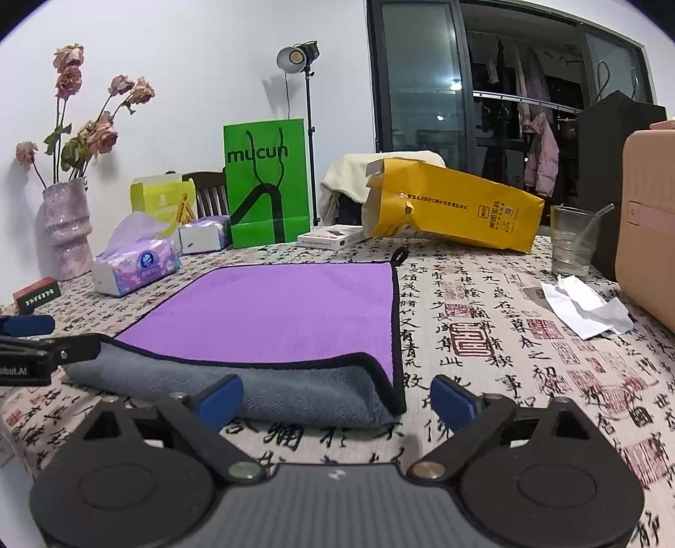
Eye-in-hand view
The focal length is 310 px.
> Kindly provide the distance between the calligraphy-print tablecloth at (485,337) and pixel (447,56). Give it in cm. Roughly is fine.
The distance is about 225 centimetres.
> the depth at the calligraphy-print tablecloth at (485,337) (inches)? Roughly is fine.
10 inches or so.
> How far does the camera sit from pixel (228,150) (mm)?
Roughly 564 millimetres.
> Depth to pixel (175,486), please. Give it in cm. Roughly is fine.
Maybe 5 centimetres.
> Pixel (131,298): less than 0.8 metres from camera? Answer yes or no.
Yes
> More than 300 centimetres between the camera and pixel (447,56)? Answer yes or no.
No
